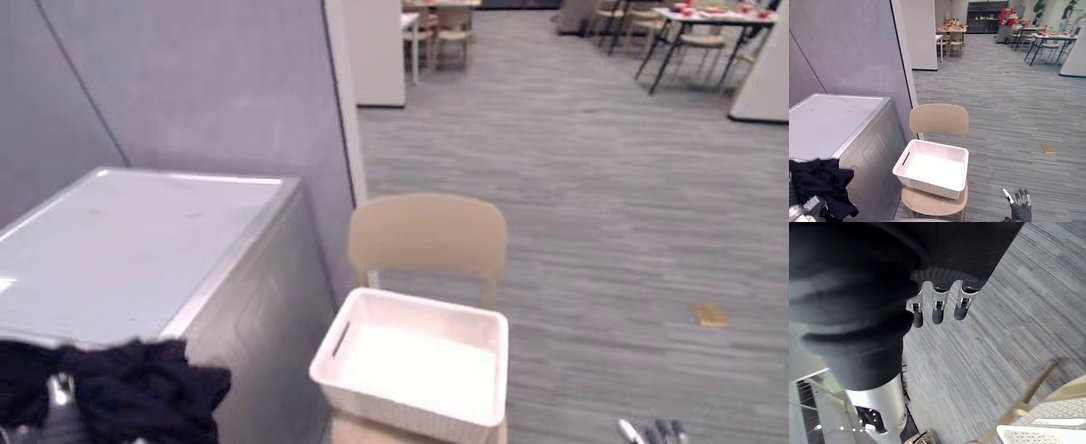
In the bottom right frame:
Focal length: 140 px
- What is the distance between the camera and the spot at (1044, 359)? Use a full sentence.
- The spot at (1044, 359) lies at roughly 0.720m from the camera.
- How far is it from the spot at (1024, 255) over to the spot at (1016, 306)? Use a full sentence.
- Measured in 3D, the distance from the spot at (1024, 255) to the spot at (1016, 306) is 0.237m.
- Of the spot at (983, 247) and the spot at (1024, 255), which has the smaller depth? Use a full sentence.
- Of the spot at (1024, 255) and the spot at (983, 247), the one nearer the lens is the spot at (983, 247).
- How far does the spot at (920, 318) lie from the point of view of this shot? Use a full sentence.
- Relative to the camera, the spot at (920, 318) sits at a depth of 0.177m.
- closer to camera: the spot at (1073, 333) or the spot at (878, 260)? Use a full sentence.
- Of the spot at (1073, 333) and the spot at (878, 260), the camera is closer to the spot at (878, 260).
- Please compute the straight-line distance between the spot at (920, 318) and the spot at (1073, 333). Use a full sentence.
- Measured point to point, the spot at (920, 318) and the spot at (1073, 333) are 0.720m apart.
